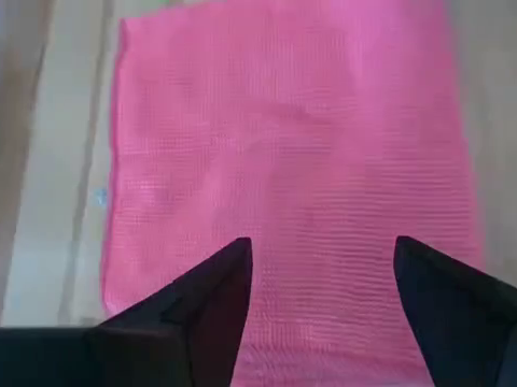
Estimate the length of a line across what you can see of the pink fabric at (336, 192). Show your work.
True size ≈ 16.5 cm
Opposite edges: (113, 192), (472, 192)
Size in pixels = 472 − 113 = 359 px
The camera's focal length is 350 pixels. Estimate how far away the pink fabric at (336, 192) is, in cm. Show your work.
Depth = focal length × true size / size in pixels = 350 × 16.5 / 359 = 16.1 cm
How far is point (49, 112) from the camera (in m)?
0.198
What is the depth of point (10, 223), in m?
0.194
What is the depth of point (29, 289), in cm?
18.2
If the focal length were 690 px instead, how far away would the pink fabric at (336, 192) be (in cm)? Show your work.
Depth = focal length × true size / size in pixels = 690 × 16.5 / 359 = 31.7 cm
